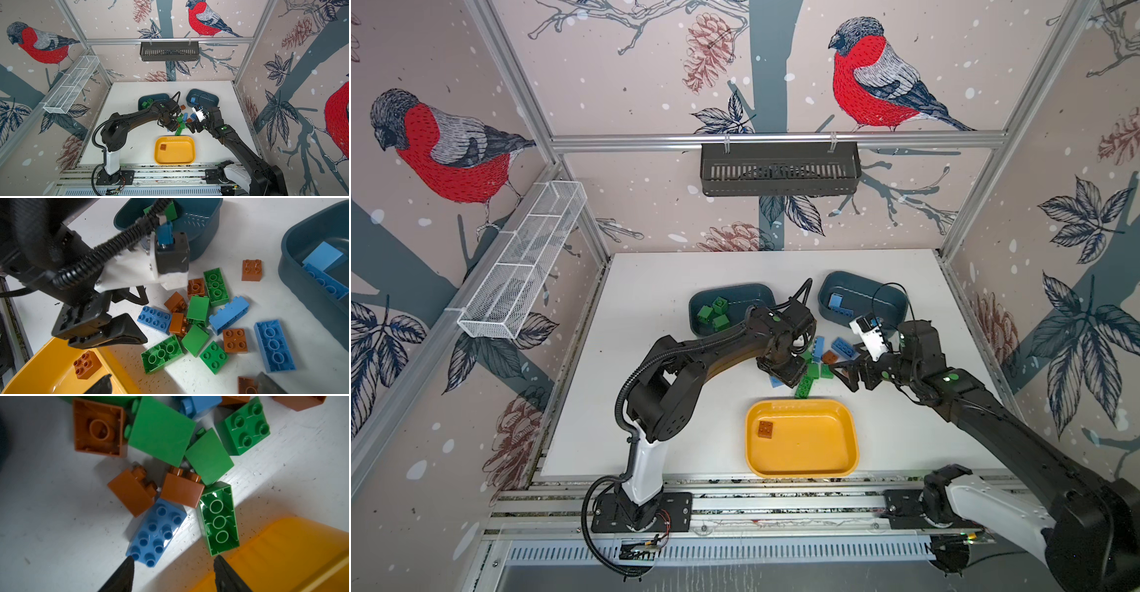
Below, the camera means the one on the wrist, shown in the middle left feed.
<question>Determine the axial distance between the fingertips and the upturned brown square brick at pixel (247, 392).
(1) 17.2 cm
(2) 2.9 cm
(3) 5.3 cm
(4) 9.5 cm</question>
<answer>3</answer>
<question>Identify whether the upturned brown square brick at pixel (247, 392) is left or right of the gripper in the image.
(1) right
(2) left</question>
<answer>1</answer>
